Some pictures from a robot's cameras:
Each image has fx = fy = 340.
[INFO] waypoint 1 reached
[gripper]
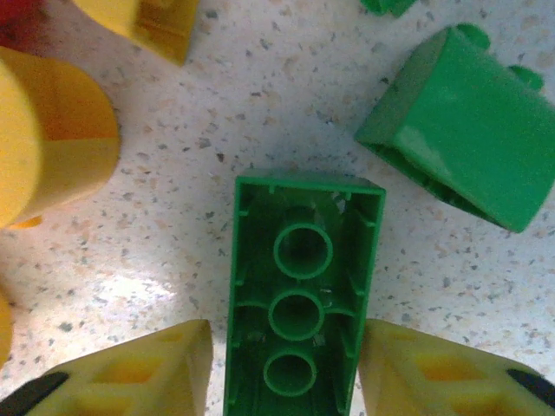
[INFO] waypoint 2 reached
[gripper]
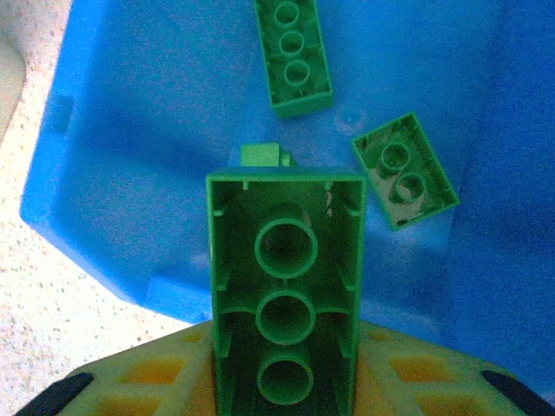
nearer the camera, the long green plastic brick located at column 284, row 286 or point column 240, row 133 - the long green plastic brick located at column 284, row 286
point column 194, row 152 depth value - 0.16 m
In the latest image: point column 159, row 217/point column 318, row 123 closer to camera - point column 159, row 217
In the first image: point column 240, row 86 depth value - 0.09 m
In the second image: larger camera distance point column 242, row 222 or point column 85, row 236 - point column 85, row 236
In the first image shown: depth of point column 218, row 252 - 0.10 m
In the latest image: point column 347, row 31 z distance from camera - 0.19 m
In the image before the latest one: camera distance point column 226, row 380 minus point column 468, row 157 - 0.02 m
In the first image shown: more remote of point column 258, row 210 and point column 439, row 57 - point column 258, row 210
